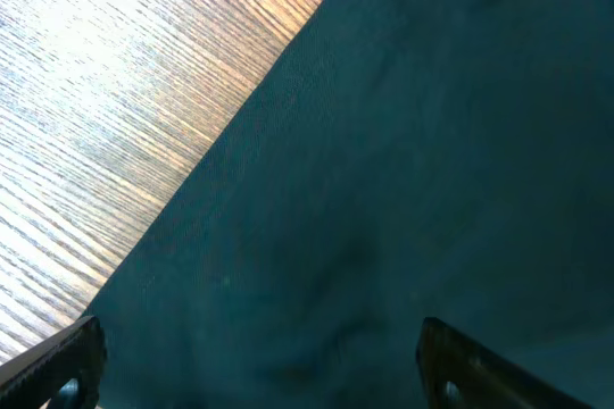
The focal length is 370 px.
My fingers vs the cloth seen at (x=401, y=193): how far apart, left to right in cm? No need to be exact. 7 cm to the right
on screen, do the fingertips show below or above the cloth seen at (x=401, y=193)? below
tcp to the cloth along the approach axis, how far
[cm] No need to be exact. 9 cm
